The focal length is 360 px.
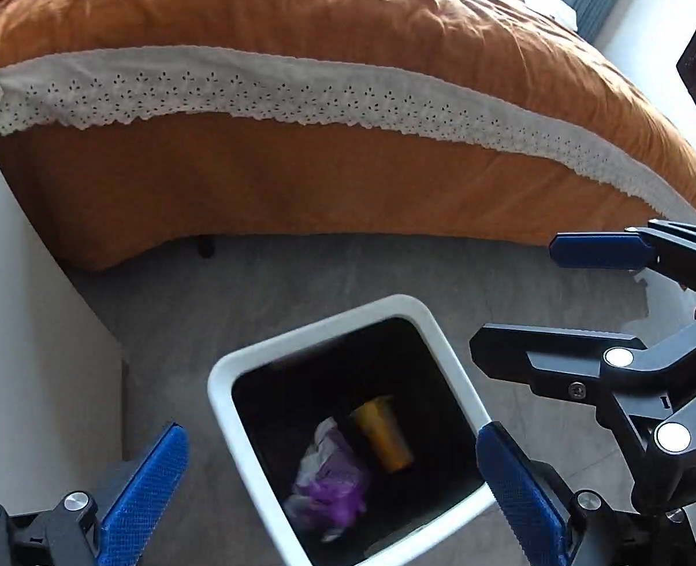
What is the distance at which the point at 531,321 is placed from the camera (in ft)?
2.445

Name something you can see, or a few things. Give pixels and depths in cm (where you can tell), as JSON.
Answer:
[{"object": "purple snack wrappers", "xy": [331, 479]}, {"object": "orange cover", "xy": [328, 60], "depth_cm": 30.2}, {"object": "white-rimmed bin", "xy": [224, 389], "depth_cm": 24.6}, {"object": "orange cup", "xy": [383, 433], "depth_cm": 39.2}]

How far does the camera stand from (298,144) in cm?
39.6

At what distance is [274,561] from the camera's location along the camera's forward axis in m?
0.394

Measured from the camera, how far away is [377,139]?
40.6cm

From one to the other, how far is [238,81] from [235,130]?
0.221ft

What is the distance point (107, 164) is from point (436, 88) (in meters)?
0.379

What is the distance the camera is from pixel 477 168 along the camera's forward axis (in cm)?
47.7

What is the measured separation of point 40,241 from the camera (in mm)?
223

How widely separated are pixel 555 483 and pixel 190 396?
54.3 cm

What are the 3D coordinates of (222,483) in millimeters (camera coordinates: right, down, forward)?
(-187, 293, 442)

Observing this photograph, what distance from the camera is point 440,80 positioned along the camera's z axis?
0.342 m

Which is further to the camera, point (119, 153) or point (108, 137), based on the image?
point (119, 153)

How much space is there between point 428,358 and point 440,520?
146 mm

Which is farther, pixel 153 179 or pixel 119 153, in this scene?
pixel 153 179

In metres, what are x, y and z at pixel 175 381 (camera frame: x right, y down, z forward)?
(-0.278, 0.153, 0.510)

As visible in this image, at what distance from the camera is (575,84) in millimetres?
355

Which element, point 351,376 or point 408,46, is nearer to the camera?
point 408,46
